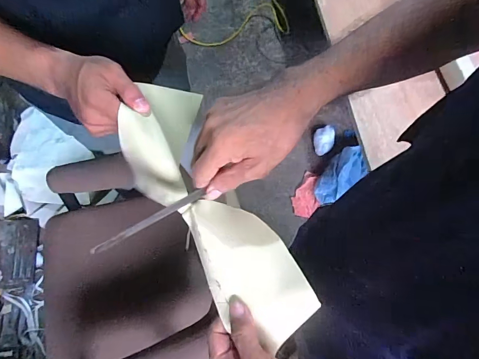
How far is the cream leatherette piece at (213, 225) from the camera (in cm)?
38.0
